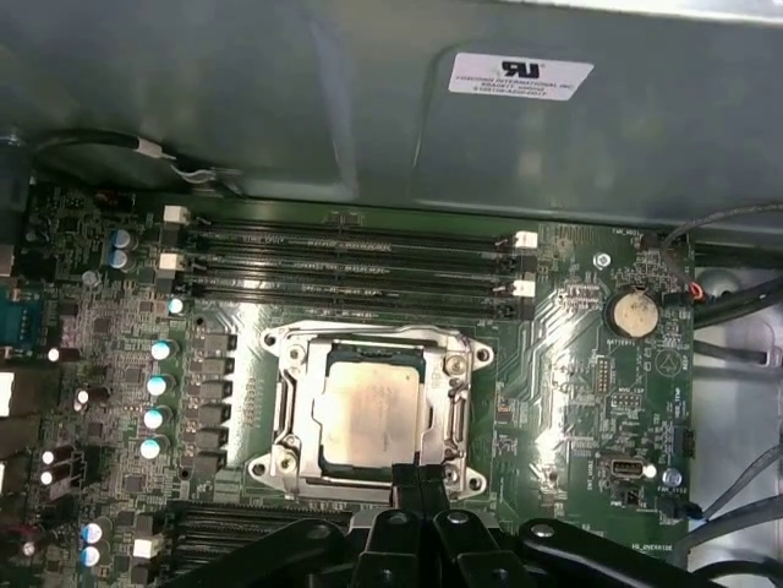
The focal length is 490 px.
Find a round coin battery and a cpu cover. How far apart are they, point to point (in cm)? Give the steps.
Round coin battery: at (633, 314), depth: about 21.2 cm
Cpu cover: at (455, 418), depth: about 20.6 cm
Gap across the image: about 9.0 cm
Depth gap = 21.2 - 20.6 = 0.6 cm
Total distance = sqrt(gap across the image^2 + depth gap^2) = sqrt(9.0^2 + 0.6^2) = 9.0 cm
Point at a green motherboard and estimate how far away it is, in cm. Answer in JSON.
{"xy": [575, 406], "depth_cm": 21.4}
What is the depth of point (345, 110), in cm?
13.6
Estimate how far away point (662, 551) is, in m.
0.211
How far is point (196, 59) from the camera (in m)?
0.118
